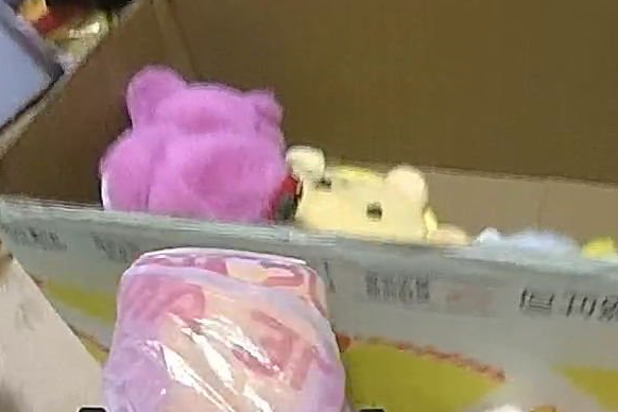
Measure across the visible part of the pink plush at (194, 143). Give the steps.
Physical size ≈ 5.4 cm
Edge pixels: (121, 135), (284, 153)
Size in pixels = √((284 - 121)² + (153 - 135)²) = 164 px
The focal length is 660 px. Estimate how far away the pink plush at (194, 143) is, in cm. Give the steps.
Depth = focal length × physical size / size in pixels = 660 × 5.4 / 164 = 21.7 cm
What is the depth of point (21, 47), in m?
1.293
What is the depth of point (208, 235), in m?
0.162
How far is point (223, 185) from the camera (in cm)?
19.3
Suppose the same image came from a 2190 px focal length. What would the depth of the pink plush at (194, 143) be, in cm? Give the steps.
Depth = focal length × physical size / size in pixels = 2190 × 5.4 / 164 = 72.1 cm
